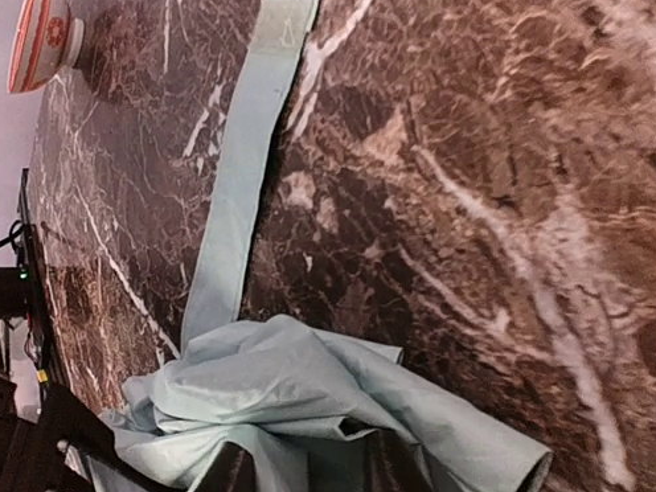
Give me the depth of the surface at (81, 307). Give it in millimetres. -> The surface at (81, 307) sits about 320 mm away.
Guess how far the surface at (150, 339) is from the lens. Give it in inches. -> Maybe 8.8 in.
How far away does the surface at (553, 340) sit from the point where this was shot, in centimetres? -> Close to 8.7 cm.
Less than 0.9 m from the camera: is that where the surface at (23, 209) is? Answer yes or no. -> Yes
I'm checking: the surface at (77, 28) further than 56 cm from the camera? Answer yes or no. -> No
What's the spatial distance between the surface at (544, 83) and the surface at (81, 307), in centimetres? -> Best guess: 34.7 cm.
